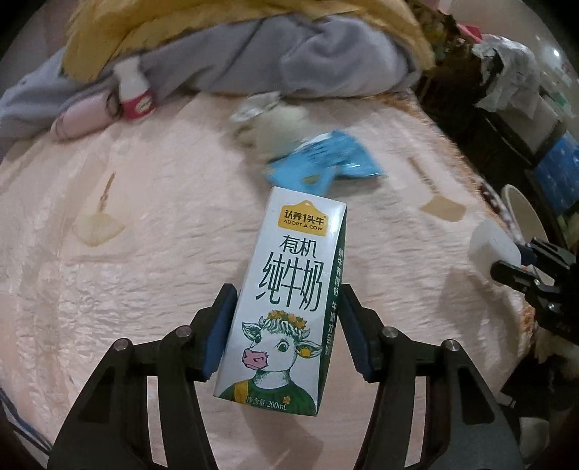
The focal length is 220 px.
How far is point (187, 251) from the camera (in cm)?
17.1
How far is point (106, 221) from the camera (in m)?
0.173
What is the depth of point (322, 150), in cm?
21.5
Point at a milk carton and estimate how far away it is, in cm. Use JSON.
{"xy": [278, 350], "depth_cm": 8.7}
